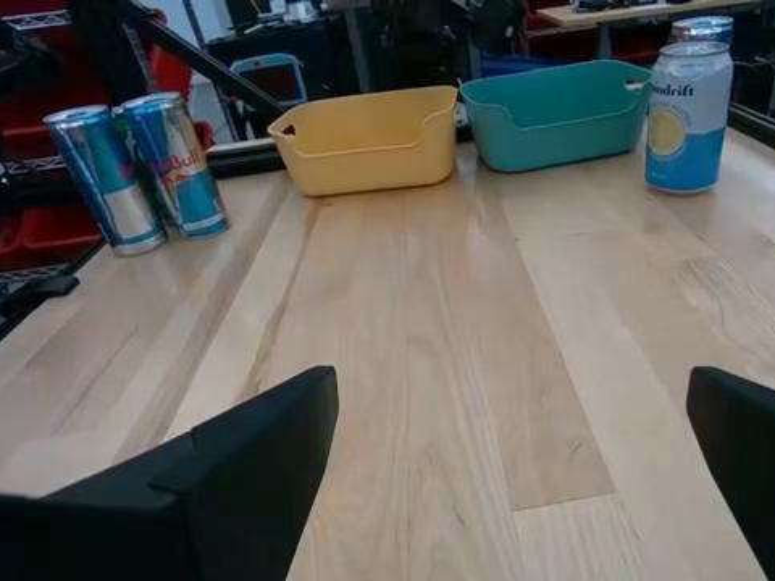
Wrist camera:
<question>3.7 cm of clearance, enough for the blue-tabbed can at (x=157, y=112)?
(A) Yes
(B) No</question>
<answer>(B) No</answer>
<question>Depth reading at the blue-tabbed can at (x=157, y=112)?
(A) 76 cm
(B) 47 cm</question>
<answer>(B) 47 cm</answer>
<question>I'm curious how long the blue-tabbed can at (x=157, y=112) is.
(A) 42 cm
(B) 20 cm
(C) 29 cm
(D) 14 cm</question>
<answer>(D) 14 cm</answer>
